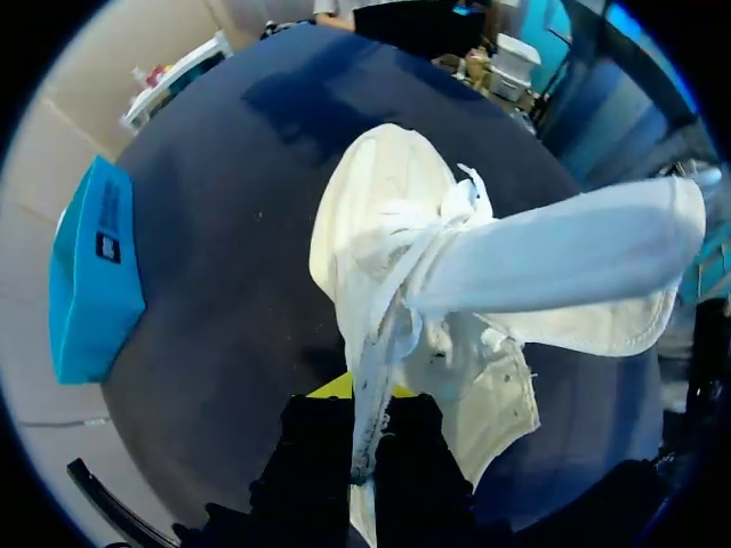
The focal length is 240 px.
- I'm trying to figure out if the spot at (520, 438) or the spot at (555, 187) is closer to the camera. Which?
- the spot at (520, 438)
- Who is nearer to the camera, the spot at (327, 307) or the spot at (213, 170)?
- the spot at (327, 307)
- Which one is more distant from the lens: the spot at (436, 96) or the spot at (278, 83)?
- the spot at (278, 83)
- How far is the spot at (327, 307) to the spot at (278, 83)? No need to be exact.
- 436 millimeters
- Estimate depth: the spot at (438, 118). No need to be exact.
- 273 millimeters
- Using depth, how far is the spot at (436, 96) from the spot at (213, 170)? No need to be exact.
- 367 millimeters
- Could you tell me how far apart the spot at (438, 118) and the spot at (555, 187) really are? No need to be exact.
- 193 millimeters
